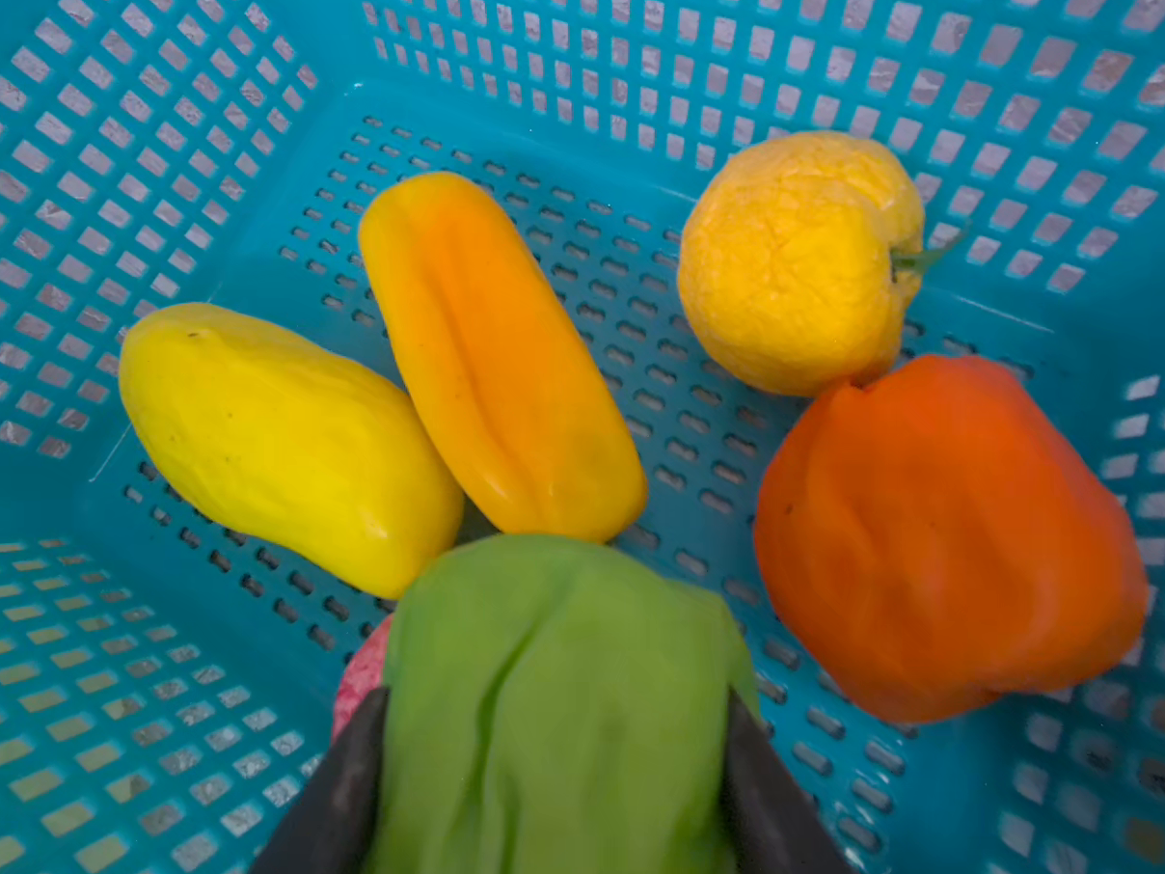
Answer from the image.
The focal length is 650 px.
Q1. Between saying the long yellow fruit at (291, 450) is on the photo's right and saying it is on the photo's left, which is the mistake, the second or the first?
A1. the first

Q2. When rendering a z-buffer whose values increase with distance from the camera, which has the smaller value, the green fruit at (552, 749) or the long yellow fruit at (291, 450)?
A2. the green fruit

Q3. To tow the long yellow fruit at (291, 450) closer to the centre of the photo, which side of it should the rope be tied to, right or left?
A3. right

